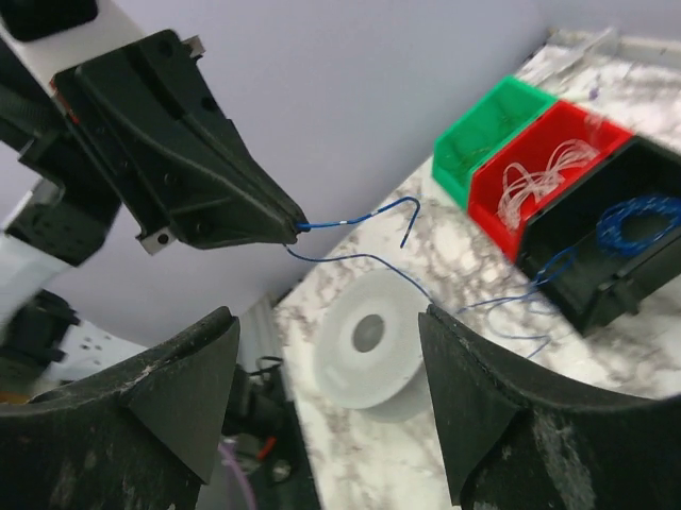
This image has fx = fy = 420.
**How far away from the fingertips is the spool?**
~0.388 m.

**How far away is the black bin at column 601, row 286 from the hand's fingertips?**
~0.327 m.

